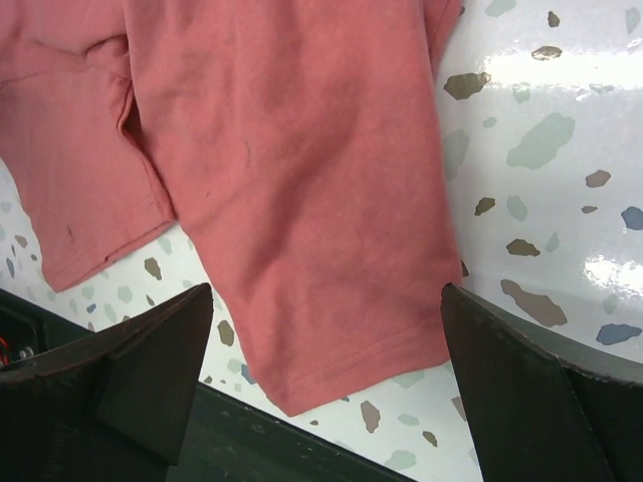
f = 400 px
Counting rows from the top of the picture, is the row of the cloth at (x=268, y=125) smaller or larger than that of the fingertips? Smaller.
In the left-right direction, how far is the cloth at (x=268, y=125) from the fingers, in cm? 2.9 cm left.
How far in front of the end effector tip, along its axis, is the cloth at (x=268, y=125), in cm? 8.8 cm.
